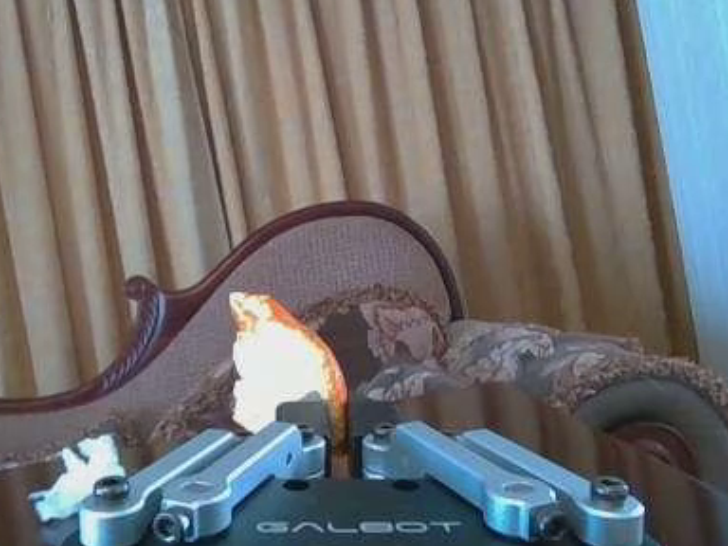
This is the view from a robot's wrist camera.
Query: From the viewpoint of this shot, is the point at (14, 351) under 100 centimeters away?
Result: No.
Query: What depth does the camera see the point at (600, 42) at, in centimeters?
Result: 262.9 centimeters.
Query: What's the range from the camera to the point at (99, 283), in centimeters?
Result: 234.7 centimeters.
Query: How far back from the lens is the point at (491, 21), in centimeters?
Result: 257.9 centimeters.
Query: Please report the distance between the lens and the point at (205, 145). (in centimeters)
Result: 239.7 centimeters.
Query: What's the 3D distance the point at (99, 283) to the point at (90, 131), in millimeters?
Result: 501 millimeters.
